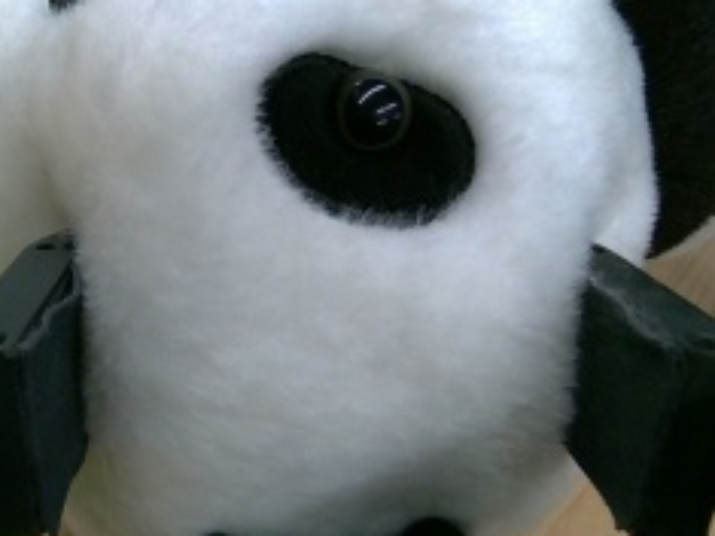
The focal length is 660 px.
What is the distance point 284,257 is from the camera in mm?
75

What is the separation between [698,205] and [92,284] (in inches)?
3.68

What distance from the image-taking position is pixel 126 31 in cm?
8.5

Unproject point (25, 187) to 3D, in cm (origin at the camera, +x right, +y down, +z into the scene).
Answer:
(-4.8, -1.2, 8.9)

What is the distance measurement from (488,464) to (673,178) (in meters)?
0.052

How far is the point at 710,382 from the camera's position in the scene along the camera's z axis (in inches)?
2.76

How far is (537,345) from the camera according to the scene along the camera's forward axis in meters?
0.082

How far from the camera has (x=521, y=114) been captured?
0.079 meters

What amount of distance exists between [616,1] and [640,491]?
0.065 m

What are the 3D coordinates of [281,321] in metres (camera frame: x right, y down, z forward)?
(-0.009, 0.006, 0.074)

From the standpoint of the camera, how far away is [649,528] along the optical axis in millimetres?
76

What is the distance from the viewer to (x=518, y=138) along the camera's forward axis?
7.9 centimetres

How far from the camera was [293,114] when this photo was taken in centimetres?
7.5

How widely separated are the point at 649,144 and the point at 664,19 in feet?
0.059

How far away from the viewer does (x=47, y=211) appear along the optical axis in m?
0.088

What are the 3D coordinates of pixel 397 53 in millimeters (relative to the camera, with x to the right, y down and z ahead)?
(4, -24, 77)

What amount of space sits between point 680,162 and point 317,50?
0.058m

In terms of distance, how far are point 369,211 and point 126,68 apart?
38 mm
